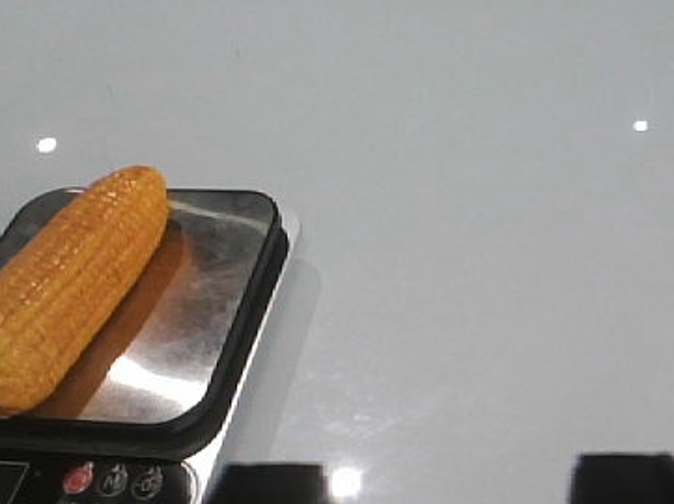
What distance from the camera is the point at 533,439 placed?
373mm

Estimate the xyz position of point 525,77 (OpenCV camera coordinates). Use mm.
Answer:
(116, -108, 561)

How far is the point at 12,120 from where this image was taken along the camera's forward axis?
627mm

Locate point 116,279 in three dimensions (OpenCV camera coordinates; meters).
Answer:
(-0.094, 0.012, 0.406)

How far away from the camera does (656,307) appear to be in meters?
0.41

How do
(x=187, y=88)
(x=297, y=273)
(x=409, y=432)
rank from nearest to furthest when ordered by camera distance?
(x=409, y=432)
(x=297, y=273)
(x=187, y=88)

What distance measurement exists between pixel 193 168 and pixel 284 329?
5.90 inches

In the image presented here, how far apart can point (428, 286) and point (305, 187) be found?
110mm

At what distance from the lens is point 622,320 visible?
16.09 inches

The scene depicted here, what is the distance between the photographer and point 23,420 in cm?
38.5

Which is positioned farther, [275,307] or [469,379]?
[275,307]

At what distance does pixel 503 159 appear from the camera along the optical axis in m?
0.51

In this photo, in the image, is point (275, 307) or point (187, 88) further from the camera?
point (187, 88)

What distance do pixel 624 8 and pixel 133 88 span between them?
1.080 feet

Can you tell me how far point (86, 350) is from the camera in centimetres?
40.5

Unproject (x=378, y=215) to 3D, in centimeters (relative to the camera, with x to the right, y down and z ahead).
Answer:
(2.2, -1.9, 49.2)

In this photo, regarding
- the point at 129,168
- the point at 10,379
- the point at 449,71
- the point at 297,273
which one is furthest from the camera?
the point at 449,71

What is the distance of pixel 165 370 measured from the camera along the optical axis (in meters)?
0.39

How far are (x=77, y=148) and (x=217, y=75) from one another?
10.2 centimetres

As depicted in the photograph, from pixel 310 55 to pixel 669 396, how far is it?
35.2cm

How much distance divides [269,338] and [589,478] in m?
0.34

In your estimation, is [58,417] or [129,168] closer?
[58,417]

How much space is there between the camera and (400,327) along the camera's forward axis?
1.415 feet
